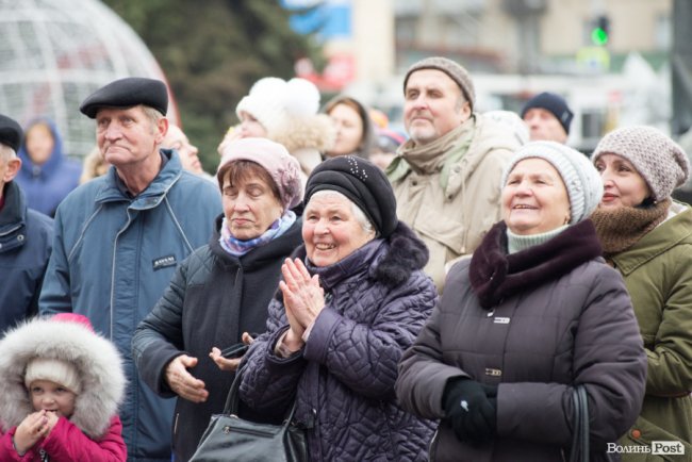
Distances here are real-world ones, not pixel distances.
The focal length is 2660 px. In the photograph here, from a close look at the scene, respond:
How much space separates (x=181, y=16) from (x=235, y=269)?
5328 centimetres

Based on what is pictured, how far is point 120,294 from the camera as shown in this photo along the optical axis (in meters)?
12.8

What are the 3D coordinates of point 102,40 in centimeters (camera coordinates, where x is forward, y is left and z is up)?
(4337, 396, 310)

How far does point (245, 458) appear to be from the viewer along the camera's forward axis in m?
9.87

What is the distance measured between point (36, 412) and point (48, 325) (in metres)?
0.44

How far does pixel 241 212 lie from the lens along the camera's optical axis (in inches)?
452

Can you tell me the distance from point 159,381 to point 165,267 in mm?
1705

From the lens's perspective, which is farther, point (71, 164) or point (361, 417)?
point (71, 164)

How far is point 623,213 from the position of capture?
11.0m

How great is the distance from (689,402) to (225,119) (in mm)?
52204

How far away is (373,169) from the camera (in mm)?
10617

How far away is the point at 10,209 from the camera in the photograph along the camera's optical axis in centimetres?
1393

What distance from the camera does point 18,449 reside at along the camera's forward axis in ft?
37.0

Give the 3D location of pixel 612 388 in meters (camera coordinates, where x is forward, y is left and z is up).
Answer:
(8.69, -0.87, -0.51)

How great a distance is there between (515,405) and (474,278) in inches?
30.9

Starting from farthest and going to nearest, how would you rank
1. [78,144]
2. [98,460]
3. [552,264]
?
[78,144], [98,460], [552,264]

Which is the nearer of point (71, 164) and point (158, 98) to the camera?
point (158, 98)

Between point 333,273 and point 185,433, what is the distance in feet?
5.25

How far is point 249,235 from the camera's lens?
1152cm

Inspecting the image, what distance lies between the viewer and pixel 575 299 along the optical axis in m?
8.98

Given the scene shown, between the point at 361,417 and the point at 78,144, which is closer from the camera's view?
the point at 361,417

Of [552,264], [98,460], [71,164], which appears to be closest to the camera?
[552,264]

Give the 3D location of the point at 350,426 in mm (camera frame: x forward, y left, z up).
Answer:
(9937, -18, -729)
